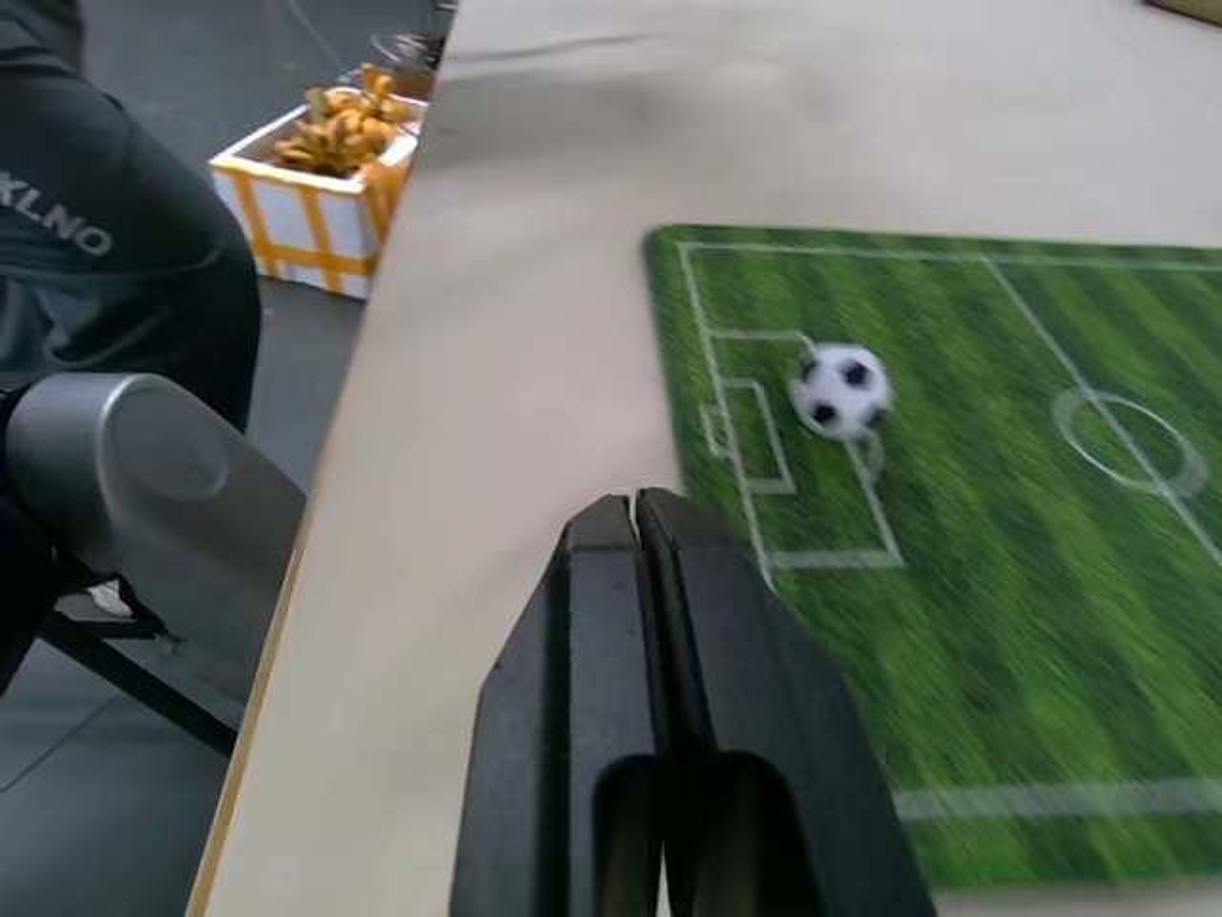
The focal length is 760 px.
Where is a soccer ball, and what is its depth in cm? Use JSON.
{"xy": [842, 386], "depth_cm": 18.0}
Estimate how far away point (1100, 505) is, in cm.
17.7
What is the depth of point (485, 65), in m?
0.36
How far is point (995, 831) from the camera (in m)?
0.13
